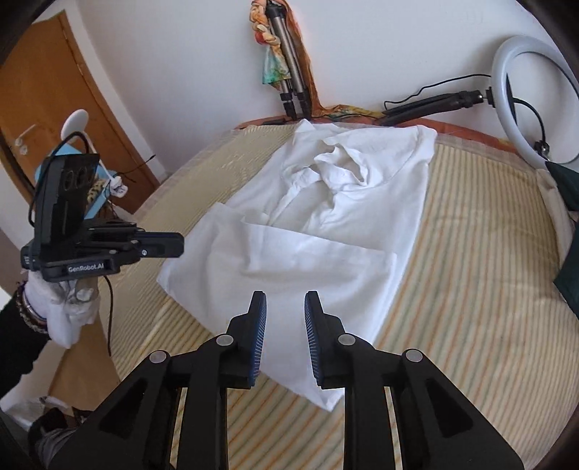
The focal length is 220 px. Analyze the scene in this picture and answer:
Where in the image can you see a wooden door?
[46, 90]

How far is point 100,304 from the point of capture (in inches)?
10.92

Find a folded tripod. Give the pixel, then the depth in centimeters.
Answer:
[290, 80], 40.0 centimeters

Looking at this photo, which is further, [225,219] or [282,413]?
[225,219]

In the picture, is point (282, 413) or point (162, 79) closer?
point (282, 413)

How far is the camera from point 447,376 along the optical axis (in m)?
0.103

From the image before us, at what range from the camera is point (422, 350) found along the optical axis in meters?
0.125

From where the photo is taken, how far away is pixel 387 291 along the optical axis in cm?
14.9

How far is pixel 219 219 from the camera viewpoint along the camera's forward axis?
27.3 cm

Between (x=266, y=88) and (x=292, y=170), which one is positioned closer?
(x=292, y=170)

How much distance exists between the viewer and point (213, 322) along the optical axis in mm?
188

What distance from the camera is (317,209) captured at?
23.8cm

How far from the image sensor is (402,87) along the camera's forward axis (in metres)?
0.319

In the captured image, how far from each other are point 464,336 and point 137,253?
0.272m

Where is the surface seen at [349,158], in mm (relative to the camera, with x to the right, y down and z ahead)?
(73, -94, 240)

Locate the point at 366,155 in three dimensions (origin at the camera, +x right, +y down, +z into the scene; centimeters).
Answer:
(10.3, -10.8, 25.7)

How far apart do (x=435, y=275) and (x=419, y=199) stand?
86 millimetres

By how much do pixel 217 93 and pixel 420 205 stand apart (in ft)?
2.406

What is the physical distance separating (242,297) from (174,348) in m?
0.095
